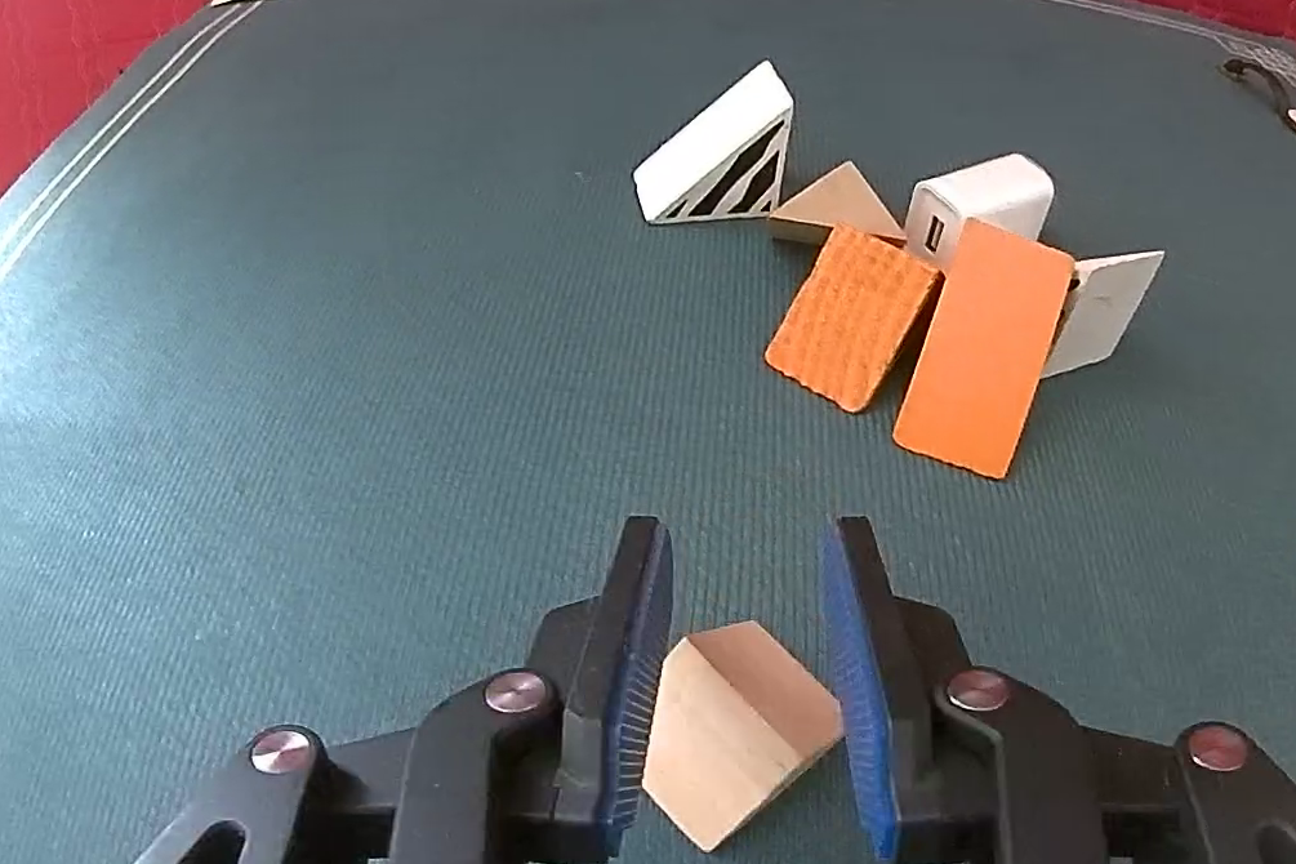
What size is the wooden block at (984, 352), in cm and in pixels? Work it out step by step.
Physical span ≈ 5.7 cm
Edges: (948, 462), (1022, 238)
Span in pixels = √((1022 - 948)² + (462 - 238)²) = 236 px
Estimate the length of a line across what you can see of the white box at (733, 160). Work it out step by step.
Physical span ≈ 5.3 cm
Edges: (657, 223), (792, 113)
Span in pixels = √((792 - 657)² + (223 - 113)²) = 174 px
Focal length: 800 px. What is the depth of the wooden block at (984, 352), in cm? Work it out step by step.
Distance from the camera = focal length · physical span / span in pixels = 800 · 5.7 / 236 = 19.3 cm
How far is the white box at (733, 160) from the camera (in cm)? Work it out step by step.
Distance from the camera = focal length · physical span / span in pixels = 800 · 5.3 / 174 = 24.4 cm
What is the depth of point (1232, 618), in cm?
15.6
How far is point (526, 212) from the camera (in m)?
0.24
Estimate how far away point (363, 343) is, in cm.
19.4
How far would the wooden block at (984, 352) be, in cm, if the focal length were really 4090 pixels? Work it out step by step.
Distance from the camera = focal length · physical span / span in pixels = 4090 · 5.7 / 236 = 98.8 cm
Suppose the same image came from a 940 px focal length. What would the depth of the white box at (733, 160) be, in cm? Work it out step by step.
Distance from the camera = focal length · physical span / span in pixels = 940 · 5.3 / 174 = 28.6 cm
